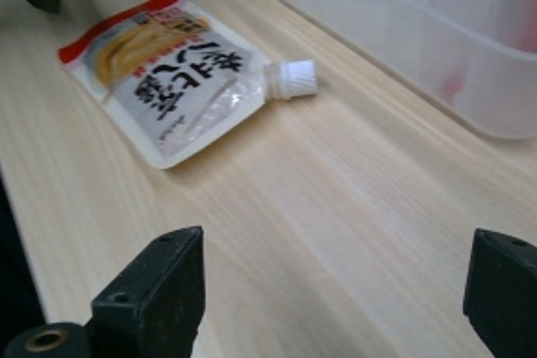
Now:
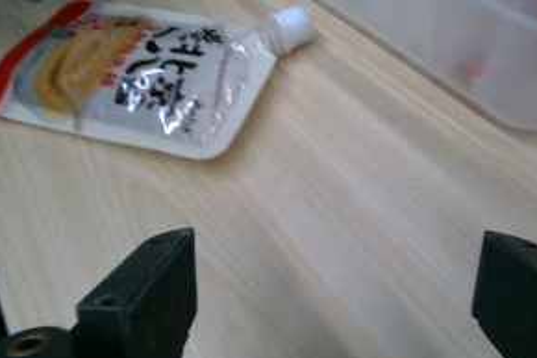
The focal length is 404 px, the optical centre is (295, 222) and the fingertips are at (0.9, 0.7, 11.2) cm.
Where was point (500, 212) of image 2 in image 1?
[479, 209]
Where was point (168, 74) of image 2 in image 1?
[176, 85]
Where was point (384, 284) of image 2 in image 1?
[377, 271]
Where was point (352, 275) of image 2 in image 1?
[350, 263]
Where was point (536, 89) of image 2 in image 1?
[507, 103]
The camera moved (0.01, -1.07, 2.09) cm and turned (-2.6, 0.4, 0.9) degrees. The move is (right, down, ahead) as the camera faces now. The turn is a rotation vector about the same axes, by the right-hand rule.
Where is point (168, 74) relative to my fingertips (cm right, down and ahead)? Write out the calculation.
In image 1: (176, 85)
Lens distortion: small
Without the rotation = (176, 85) rotated by (2.6, -0.4, -0.9) degrees = (169, 66)
Disparity in y = 66 - 74 = -8 px, too small to triangulate
Depth by eye ≈ 18.4 cm
Right of the camera = (x - centre x) × depth / focal length = (168 - 295) × 18.4 / 404 = -5.8 cm
Down from the camera = (y - centre y) × depth / focal length = (74 - 222) × 18.4 / 404 = -6.7 cm
From the fingertips = (right, down, depth) - fingertips = (-5.8, -6.7, 18.4) - (0.9, 0.7, 11.2) = (-6.7, -7.4, 7.2) cm
Between the fingers? no
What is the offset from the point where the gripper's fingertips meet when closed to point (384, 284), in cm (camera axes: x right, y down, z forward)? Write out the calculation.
In image 1: (377, 271)
Lens distortion: small
Without the rotation = (377, 271) rotated by (2.6, -0.4, -0.9) degrees = (374, 251)
Disparity in y = 251 - 284 = -33 px
Pixels from centre = 251 - 222 = 29 px
Depth = (focal length × move down - pixels from centre × move ahead) / disparity = (404 × (-1.07) - 29 × 2.09) / (-33) = (-432.28 - 60.61) / (-33) = -492.89 / (-33) = 14.9 cm
Right of the camera = (x - centre x) × depth / focal length = (384 - 295) × 14.9 / 404 = 3.3 cm
Down from the camera = (y - centre y) × depth / focal length = (284 - 222) × 14.9 / 404 = 2.3 cm
From the fingertips = (right, down, depth) - fingertips = (3.3, 2.3, 14.9) - (0.9, 0.7, 11.2) = (2.4, 1.6, 3.7) cm
Between the fingers? no
